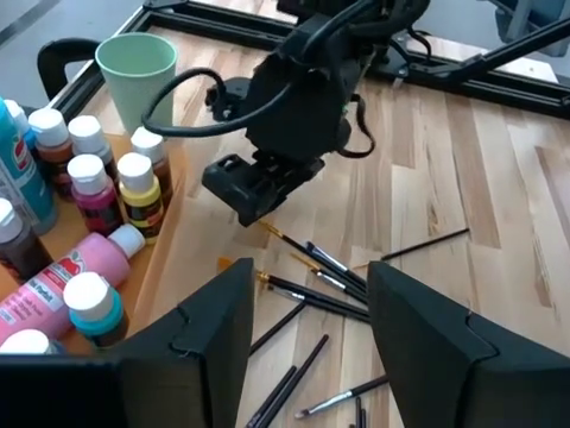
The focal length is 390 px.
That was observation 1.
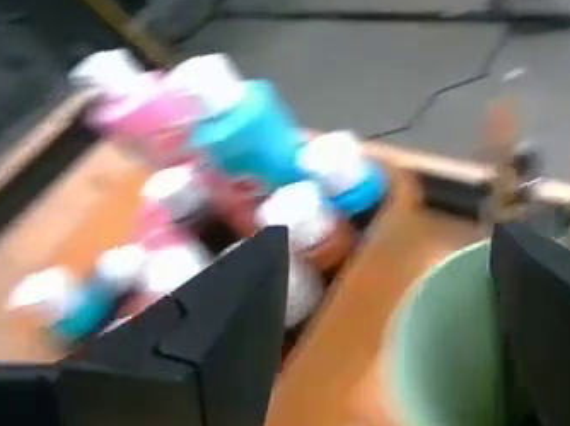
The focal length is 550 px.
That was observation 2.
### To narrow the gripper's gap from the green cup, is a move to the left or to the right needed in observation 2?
Right.

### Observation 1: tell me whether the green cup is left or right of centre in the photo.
Left.

